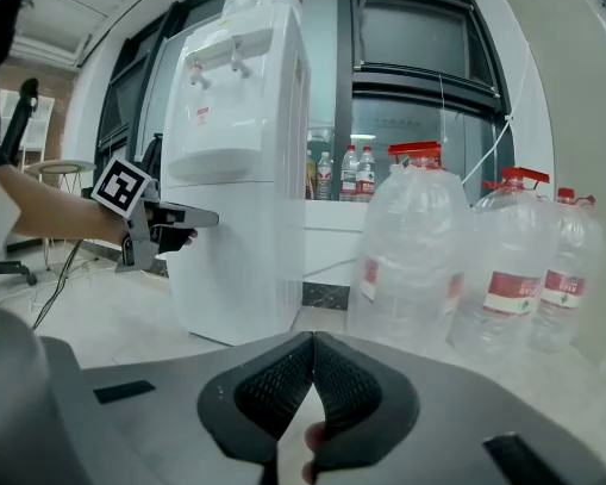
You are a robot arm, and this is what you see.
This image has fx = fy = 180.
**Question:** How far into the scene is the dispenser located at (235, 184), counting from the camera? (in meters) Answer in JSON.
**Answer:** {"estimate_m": 0.32}

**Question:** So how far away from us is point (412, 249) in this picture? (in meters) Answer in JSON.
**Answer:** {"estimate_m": 0.30}

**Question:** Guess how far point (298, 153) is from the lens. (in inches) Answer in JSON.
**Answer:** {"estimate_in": 17}

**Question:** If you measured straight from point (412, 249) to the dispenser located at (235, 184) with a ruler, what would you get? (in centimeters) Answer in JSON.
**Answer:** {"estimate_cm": 35}

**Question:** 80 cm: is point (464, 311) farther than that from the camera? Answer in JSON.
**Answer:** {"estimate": false}

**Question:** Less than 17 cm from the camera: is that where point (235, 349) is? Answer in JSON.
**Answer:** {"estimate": true}

